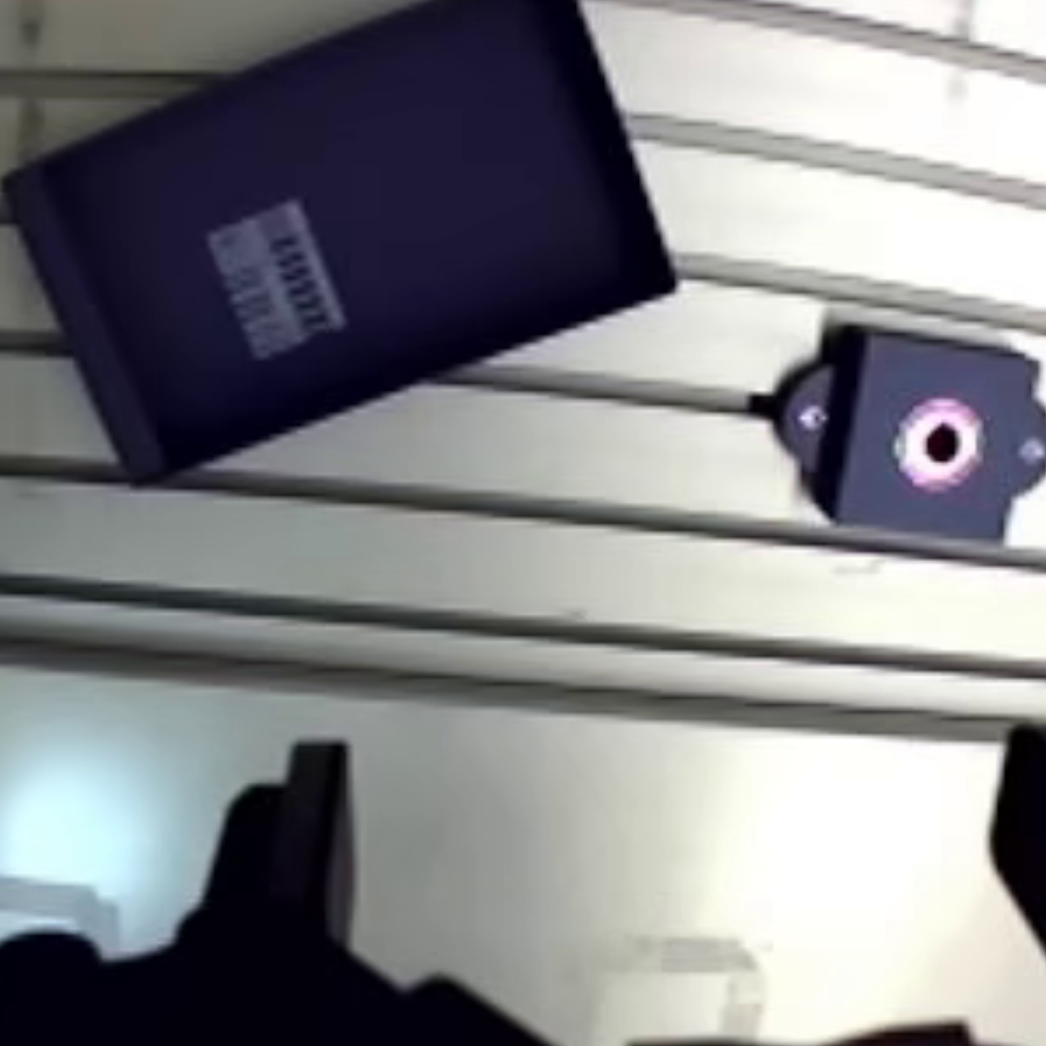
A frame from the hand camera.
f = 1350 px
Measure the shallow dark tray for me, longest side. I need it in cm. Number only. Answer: 21.0
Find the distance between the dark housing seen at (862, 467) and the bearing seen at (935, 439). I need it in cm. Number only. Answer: 3.3
